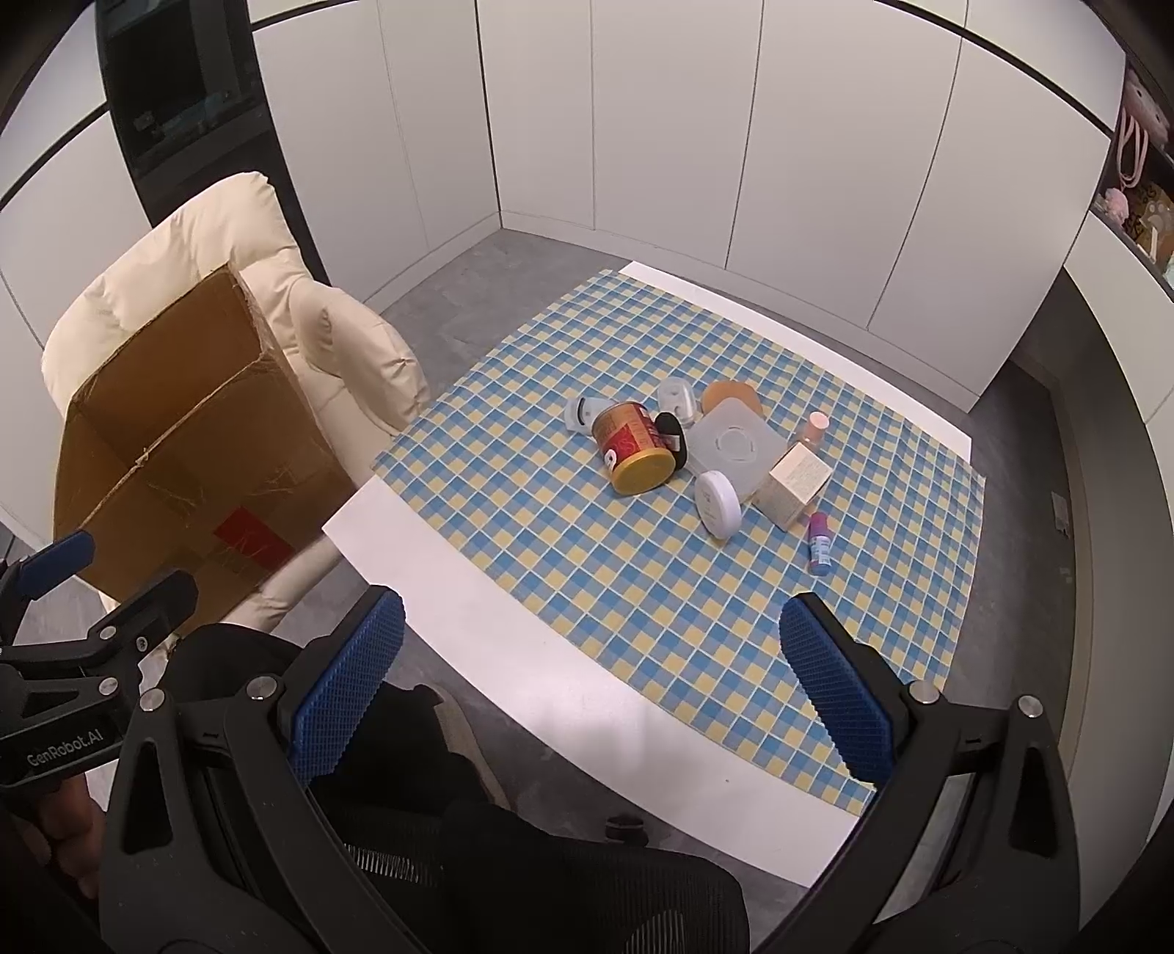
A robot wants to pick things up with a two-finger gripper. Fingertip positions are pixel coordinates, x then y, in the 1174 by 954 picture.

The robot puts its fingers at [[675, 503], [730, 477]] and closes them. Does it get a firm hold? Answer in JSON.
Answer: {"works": true}

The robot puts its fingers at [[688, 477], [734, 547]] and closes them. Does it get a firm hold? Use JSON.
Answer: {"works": true}

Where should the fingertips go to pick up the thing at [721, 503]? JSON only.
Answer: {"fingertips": [[695, 471], [737, 550]]}

